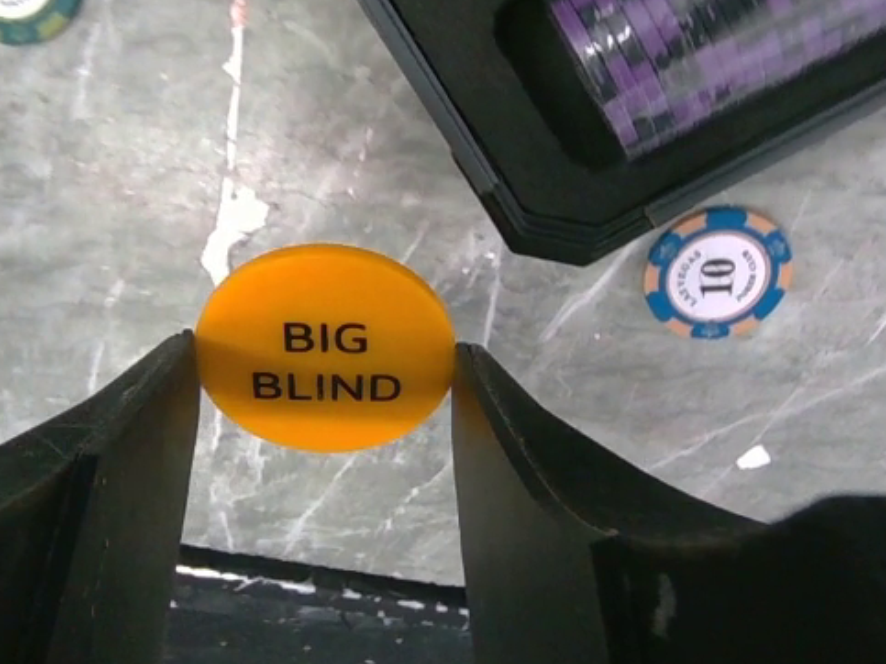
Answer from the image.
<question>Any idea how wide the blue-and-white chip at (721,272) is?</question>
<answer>Side to side, the width of the blue-and-white chip at (721,272) is about 0.040 metres.</answer>
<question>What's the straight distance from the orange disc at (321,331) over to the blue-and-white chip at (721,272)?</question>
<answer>The vector from the orange disc at (321,331) to the blue-and-white chip at (721,272) has a length of 0.135 metres.</answer>
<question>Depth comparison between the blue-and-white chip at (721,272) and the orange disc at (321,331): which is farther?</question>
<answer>Depth comparison of the blue-and-white chip at (721,272) and the orange disc at (321,331): the farther is the blue-and-white chip.</answer>
